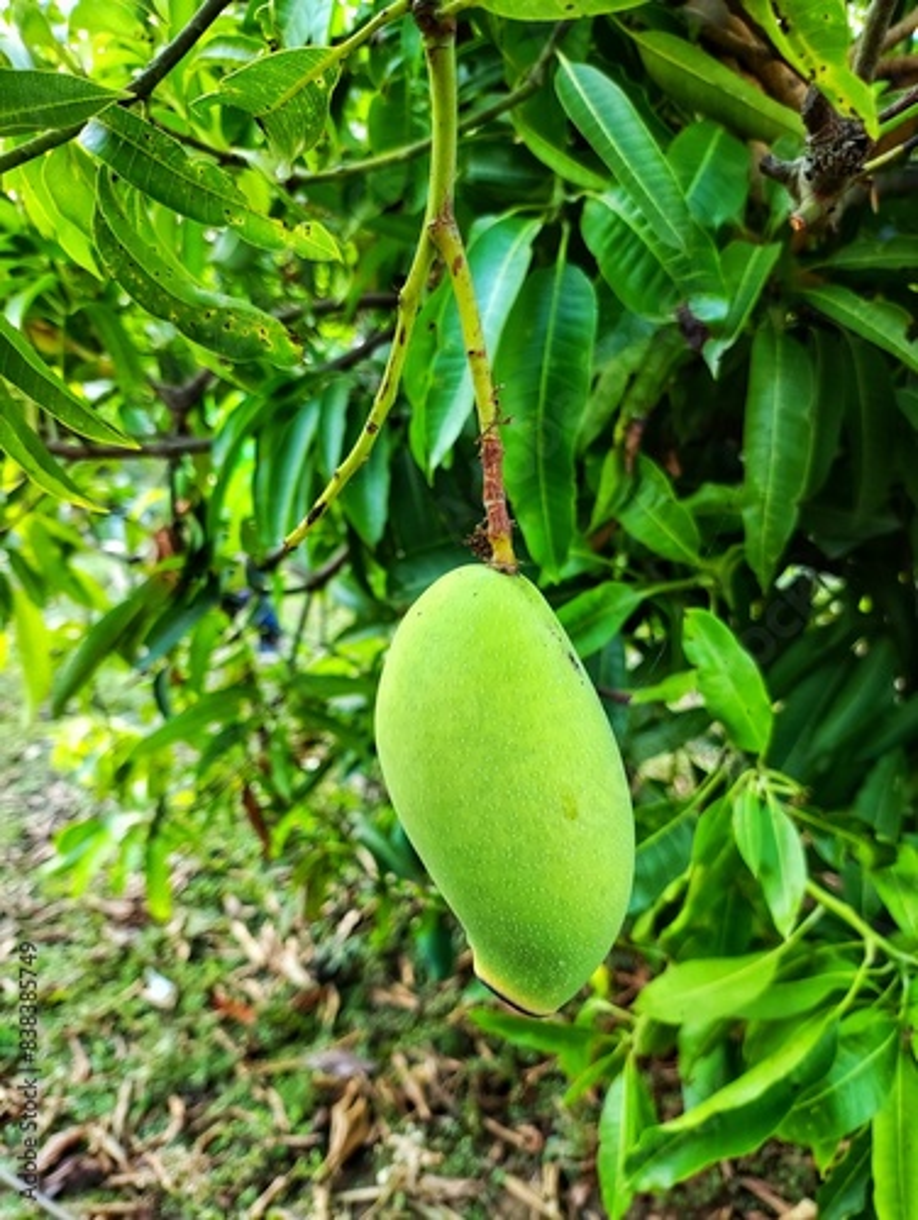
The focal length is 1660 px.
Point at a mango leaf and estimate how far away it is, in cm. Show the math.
Location: (545, 406)
Edge pixels: (543, 574), (560, 259)
Apparent size = √((560 - 543)² + (574 - 259)²) = 315 px
Physical size ≈ 12.7 cm
Depth = focal length · physical size / apparent size = 1660 · 12.7 / 315 = 66.9 cm
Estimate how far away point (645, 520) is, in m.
0.75
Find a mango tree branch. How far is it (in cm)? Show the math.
Location: (377, 408)
Edge pixels: (269, 569), (433, 250)
Apparent size = √((433 - 269)² + (569 - 250)²) = 359 px
Physical size ≈ 10.2 cm
Depth = focal length · physical size / apparent size = 1660 · 10.2 / 359 = 47.2 cm
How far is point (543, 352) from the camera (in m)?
0.67
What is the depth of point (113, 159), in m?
0.48
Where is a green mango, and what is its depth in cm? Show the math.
Location: (509, 784)
Edge pixels: (455, 569), (567, 999)
Apparent size = √((567 - 455)² + (999 - 569)²) = 444 px
Physical size ≈ 12.9 cm
Depth = focal length · physical size / apparent size = 1660 · 12.9 / 444 = 48.2 cm
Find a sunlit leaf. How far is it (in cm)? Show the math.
Location: (775, 445)
Edge pixels: (765, 586), (782, 333)
Apparent size = √((782 - 765)² + (586 - 333)²) = 254 px
Physical size ≈ 10.8 cm
Depth = focal length · physical size / apparent size = 1660 · 10.8 / 254 = 70.6 cm
